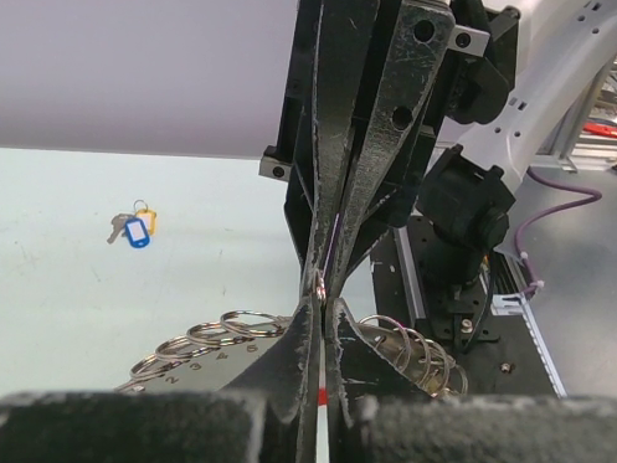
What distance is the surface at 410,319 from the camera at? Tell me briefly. Approximately 51.6cm.
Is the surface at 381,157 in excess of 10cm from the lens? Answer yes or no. Yes.
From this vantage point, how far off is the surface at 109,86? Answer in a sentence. That's 74.1cm.
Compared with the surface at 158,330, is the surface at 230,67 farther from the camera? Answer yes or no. Yes.
